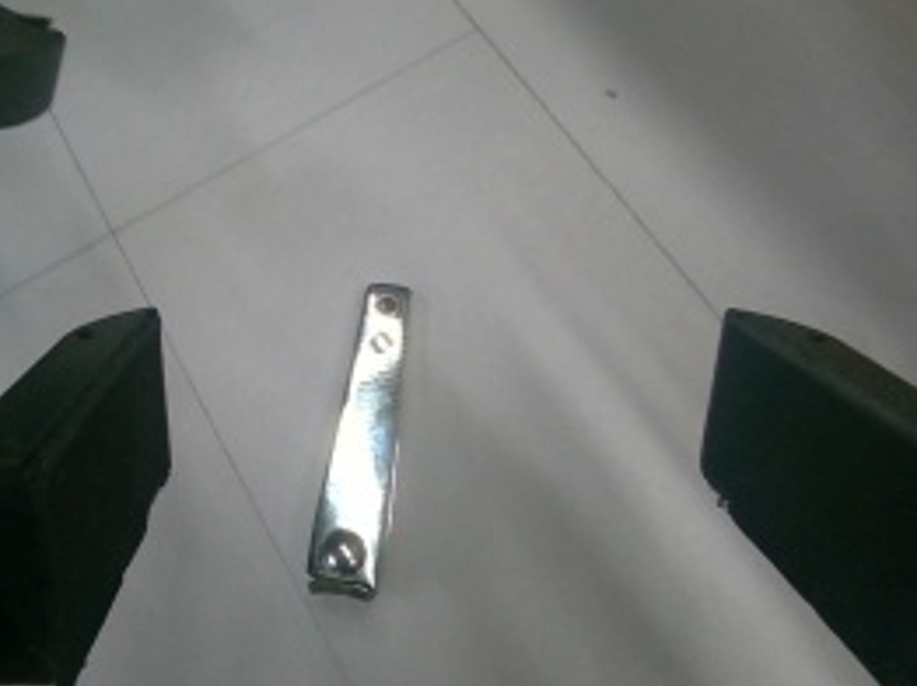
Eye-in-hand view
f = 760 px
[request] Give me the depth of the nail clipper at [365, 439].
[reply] about 0.134 metres
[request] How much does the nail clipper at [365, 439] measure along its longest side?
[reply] about 0.057 metres
